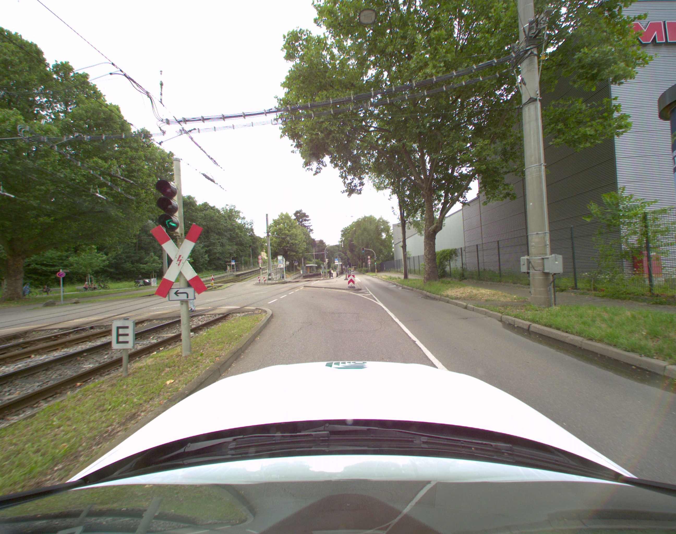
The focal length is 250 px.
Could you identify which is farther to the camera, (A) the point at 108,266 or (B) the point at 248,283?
(A) the point at 108,266

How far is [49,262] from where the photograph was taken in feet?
128

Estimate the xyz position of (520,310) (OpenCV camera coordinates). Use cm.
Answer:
(533, 133, 760)

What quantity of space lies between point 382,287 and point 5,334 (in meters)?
18.7

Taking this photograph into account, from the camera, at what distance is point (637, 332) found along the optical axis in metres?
4.64

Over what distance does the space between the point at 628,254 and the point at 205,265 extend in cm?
6411

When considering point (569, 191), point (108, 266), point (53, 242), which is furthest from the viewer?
point (108, 266)

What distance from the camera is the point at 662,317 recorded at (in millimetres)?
5032

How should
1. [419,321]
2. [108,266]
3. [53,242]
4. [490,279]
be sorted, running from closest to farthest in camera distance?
1. [419,321]
2. [490,279]
3. [53,242]
4. [108,266]

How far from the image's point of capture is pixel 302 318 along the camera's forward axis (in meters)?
8.03

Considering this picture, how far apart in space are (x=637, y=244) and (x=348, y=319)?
369 inches

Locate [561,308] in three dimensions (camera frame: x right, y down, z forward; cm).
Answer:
(590, 114, 682)

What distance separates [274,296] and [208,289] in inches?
428

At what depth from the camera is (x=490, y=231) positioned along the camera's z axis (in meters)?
21.0

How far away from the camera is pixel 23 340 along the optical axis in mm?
8270

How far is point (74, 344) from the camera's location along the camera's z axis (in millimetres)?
7084

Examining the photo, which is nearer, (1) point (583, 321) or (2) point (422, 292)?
(1) point (583, 321)

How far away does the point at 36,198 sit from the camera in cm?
2043

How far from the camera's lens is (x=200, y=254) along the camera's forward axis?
54932 mm

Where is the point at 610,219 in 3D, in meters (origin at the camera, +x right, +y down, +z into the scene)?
(9.03, -1.54, 8.53)

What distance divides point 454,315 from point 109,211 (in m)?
28.1

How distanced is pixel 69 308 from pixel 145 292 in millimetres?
14474

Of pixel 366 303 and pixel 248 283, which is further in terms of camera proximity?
pixel 248 283
